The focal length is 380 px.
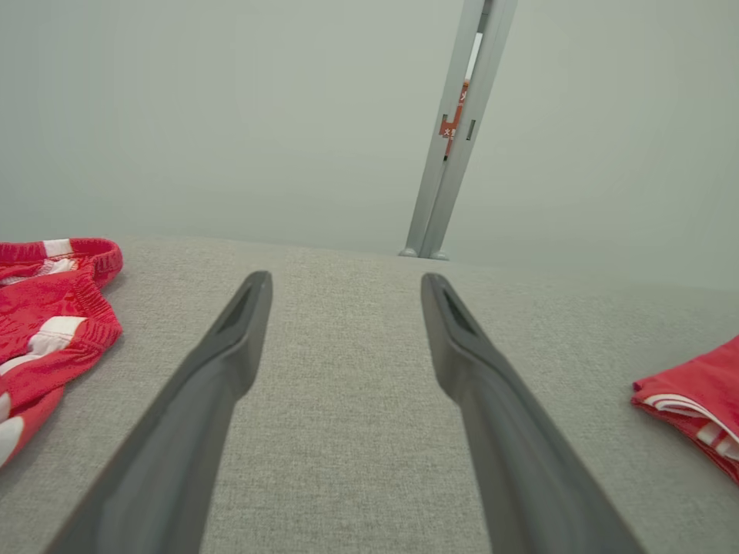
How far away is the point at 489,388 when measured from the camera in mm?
75

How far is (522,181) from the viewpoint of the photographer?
2.377 feet

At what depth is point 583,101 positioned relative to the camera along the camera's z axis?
66.1 centimetres

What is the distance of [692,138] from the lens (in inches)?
28.15

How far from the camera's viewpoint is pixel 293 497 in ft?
0.611

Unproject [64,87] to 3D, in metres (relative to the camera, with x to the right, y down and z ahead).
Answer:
(-0.498, -0.311, 0.546)

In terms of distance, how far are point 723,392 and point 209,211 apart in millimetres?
712

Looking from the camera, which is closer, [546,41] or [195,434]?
[195,434]

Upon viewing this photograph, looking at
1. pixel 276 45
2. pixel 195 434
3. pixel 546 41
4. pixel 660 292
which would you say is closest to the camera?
pixel 195 434

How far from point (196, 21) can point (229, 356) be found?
0.653 metres

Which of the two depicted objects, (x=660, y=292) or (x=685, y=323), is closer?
(x=685, y=323)

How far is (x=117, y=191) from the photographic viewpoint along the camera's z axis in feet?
2.110

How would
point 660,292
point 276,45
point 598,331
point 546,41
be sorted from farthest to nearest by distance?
point 546,41, point 276,45, point 660,292, point 598,331

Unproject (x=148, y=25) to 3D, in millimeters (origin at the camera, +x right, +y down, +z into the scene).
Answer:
(-335, -386, 522)

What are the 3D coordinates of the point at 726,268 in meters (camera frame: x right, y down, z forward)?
(0.796, -0.018, 0.883)

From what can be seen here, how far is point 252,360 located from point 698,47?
889mm

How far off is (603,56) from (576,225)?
11.93 inches

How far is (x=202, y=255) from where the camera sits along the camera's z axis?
1.220ft

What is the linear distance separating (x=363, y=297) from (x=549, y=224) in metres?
0.577

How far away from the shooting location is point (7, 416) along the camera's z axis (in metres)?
0.170

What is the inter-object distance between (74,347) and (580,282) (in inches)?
20.22

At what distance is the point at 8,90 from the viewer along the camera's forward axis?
1.753 ft

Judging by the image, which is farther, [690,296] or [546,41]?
[546,41]
